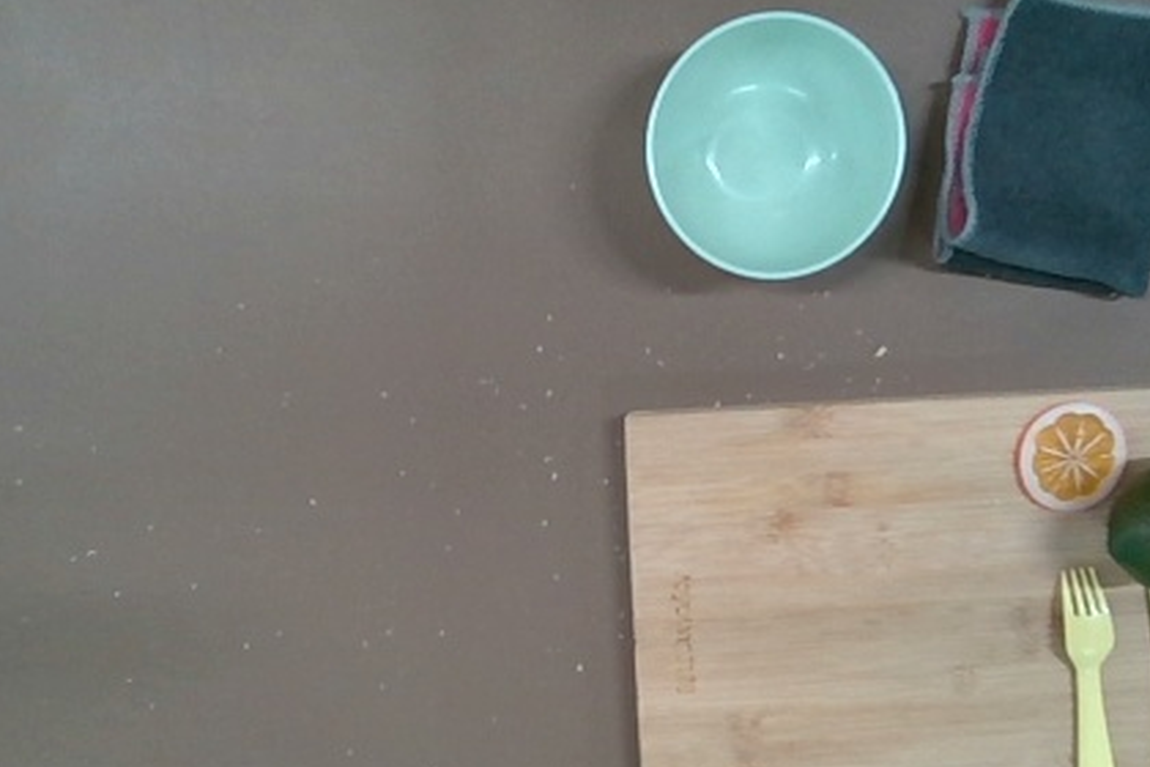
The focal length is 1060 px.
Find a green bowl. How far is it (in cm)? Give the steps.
Pixel: (776, 132)
Endpoints: (682, 239), (870, 51)
Size in the image = sqrt((870 - 682)**2 + (239 - 51)**2) = 266 px
Actual size ~ 12.0 cm
Distance from the camera = focal length * actual size / size in the image = 1060 * 12.0 / 266 = 47.8 cm
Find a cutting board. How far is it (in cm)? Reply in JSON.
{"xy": [844, 562], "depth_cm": 56.6}
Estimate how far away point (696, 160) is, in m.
0.522
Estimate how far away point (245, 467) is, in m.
0.573
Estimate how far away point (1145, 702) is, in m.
0.581
